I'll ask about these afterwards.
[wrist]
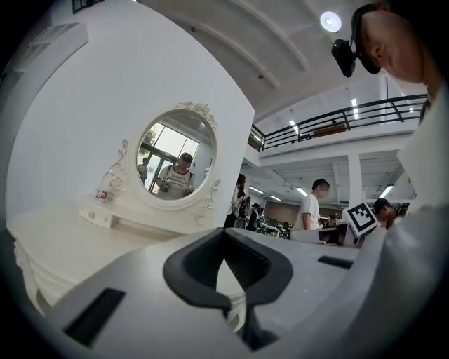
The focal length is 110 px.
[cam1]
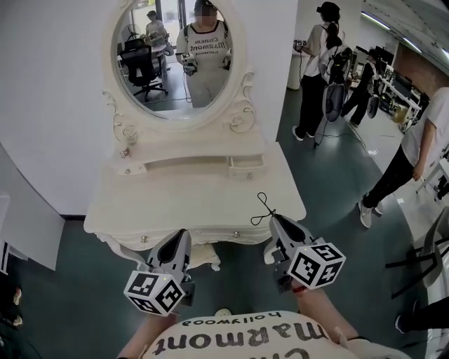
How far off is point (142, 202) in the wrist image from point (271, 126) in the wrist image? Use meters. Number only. 6.07
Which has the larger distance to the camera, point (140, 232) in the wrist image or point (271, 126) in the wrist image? point (271, 126) in the wrist image
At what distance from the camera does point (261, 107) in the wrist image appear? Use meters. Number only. 4.24
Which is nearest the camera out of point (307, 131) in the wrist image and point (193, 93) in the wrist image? point (193, 93) in the wrist image
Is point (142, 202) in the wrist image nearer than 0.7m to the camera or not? yes
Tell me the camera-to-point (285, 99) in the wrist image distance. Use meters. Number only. 3.26
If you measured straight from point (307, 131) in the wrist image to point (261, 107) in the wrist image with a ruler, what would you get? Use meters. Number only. 2.67
